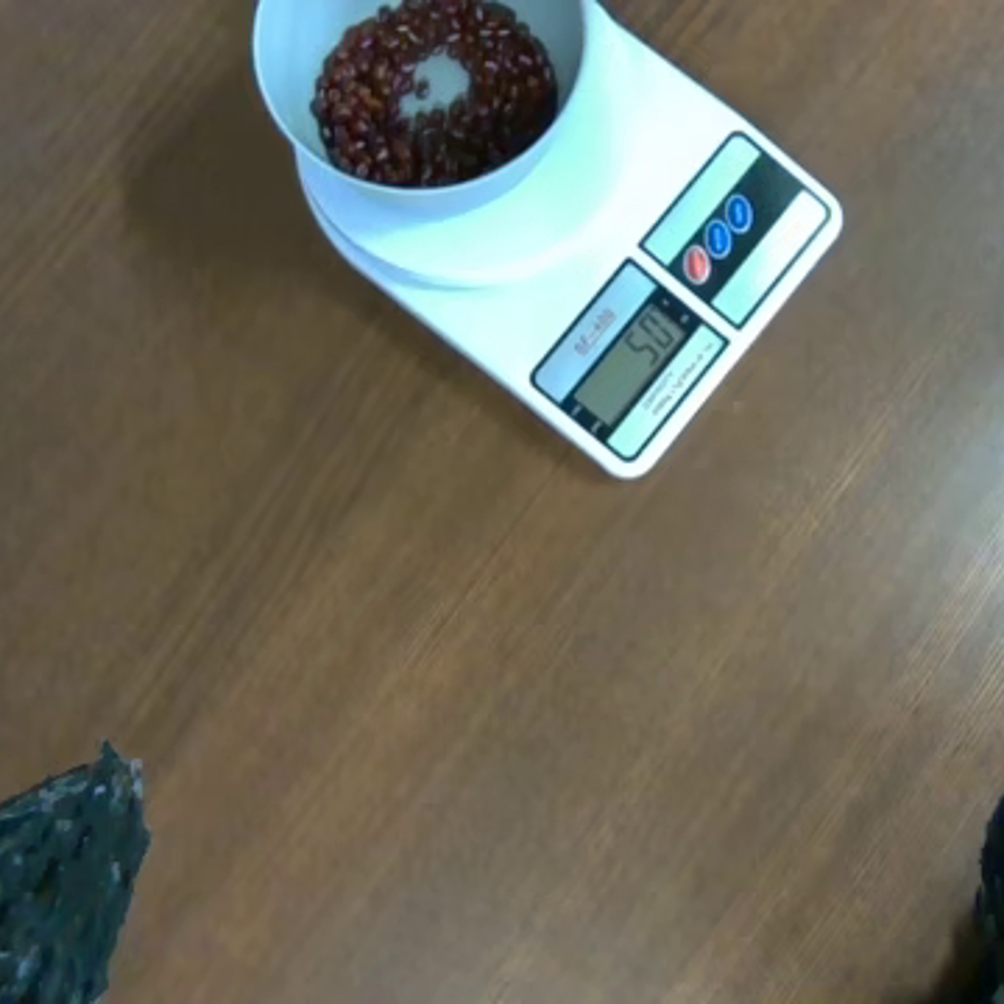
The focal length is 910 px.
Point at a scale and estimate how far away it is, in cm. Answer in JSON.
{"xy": [598, 277], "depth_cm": 37.7}
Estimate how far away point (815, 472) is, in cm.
39.0
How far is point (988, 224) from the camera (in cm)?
40.3
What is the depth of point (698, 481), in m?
0.389
